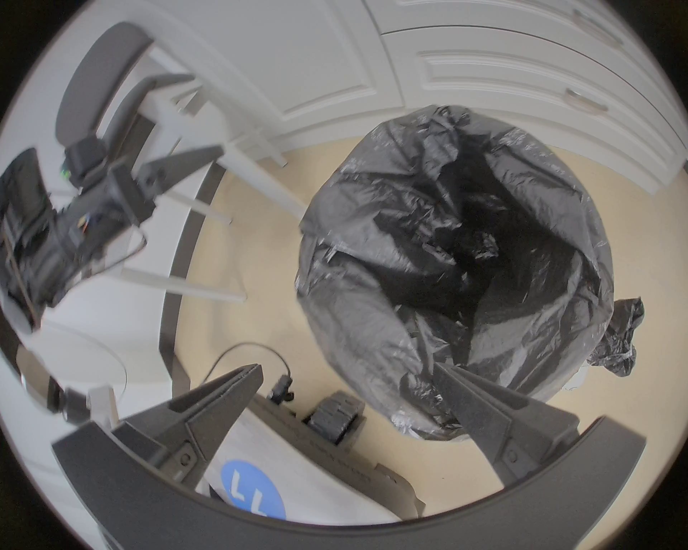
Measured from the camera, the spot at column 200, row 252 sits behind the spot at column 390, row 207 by 0.62 m.
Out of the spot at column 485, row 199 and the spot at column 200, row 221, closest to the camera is the spot at column 485, row 199.
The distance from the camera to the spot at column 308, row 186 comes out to 0.52 m.
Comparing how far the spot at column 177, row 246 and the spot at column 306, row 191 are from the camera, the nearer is the spot at column 306, row 191.
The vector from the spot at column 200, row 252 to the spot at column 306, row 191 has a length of 0.66 m.
